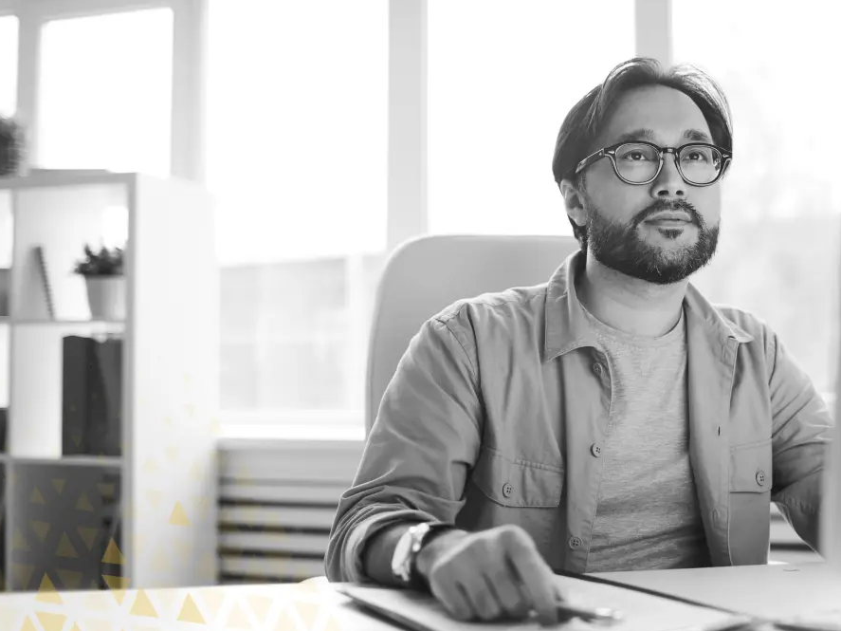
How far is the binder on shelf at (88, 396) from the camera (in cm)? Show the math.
Opposite edges: (91, 337), (89, 456)
Real size ≈ 32.4 cm
Size in pixels = √((91 - 89)² + (456 - 337)²) = 119 px
Focal length ≈ 910 px
Depth = focal length · real size / size in pixels = 910 · 32.4 / 119 = 247.8 cm
